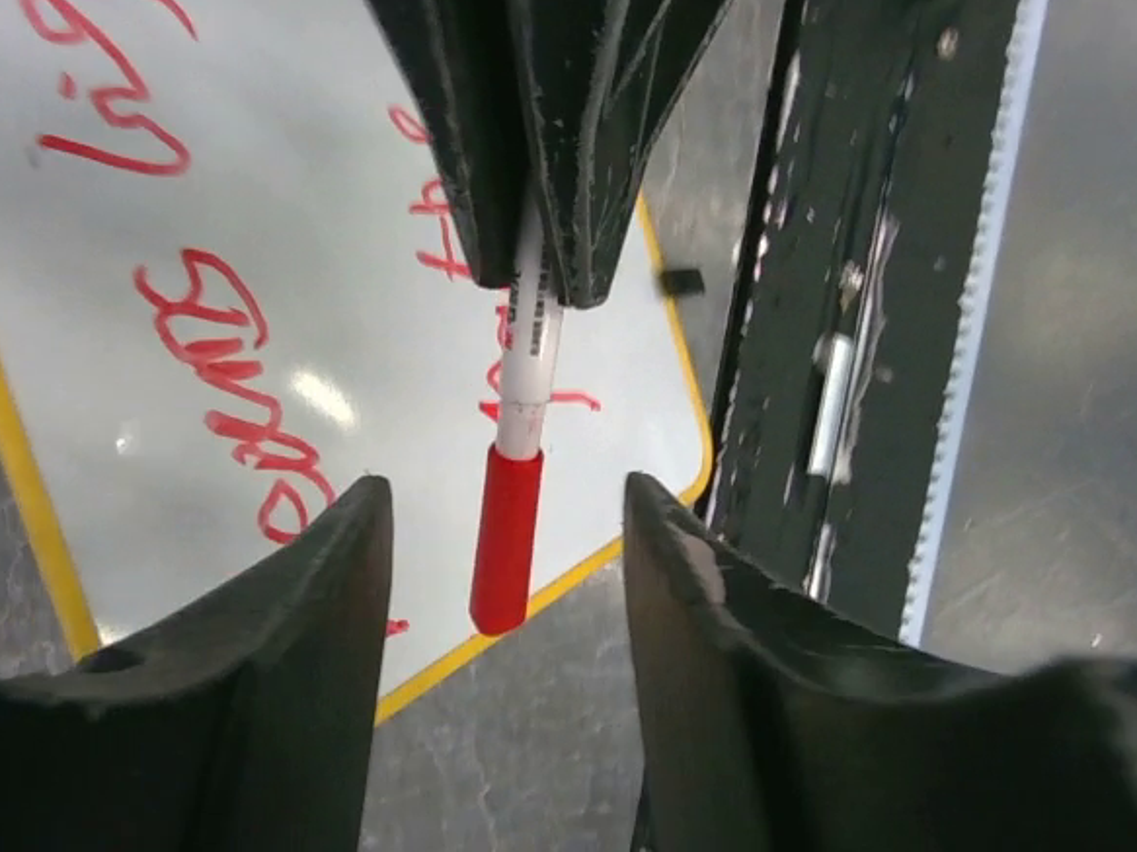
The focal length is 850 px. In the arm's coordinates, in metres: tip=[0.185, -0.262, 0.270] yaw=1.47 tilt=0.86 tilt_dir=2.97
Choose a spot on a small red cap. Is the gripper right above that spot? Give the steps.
Small red cap: at (500, 589)
Spot straight below the gripper: (500, 482)
Gap right in the image ≈ 0.000 m
Gap up in the image ≈ -0.023 m
Image right, in the arm's axes = (cos(yaw), sin(yaw)) = (cos(1.47), sin(1.47)) = (0.101, 0.995)
Image up, in the arm's axes = (-sin(yaw), cos(yaw)) = (-0.995, 0.101)
Move = gap right × image right + gap up × image up = 0.000 × (0.101, 0.995) + (-0.023) × (-0.995, 0.101) = (0.023, -0.002) m
New position = tip + move = (0.185, -0.262) + (0.023, -0.002) = (0.208, -0.264) m
Distance to move = √(0.023² + (-0.002)²) = 0.023 m
Lined up (within 0.02 m)? 0.023 ≥ 0.02, so no
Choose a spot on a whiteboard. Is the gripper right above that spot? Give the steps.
Whiteboard: at (155, 139)
Spot straight below the gripper: (500, 482)
Gap right in the image ≈ -0.088 m
Gap up in the image ≈ 0.084 m
Image right, in the arm's axes = (cos(yaw), sin(yaw)) = (cos(1.47), sin(1.47)) = (0.101, 0.995)
Image up, in the arm's axes = (-sin(yaw), cos(yaw)) = (-0.995, 0.101)
Move = gap right × image right + gap up × image up = -0.088 × (0.101, 0.995) + 0.084 × (-0.995, 0.101) = (-0.092, -0.079) m
New position = tip + move = (0.185, -0.262) + (-0.092, -0.079) = (0.093, -0.341) m
Distance to move = √((-0.092)² + (-0.079)²) = 0.121 m
Lined up (within 0.02 m)? 0.121 ≥ 0.02, so no
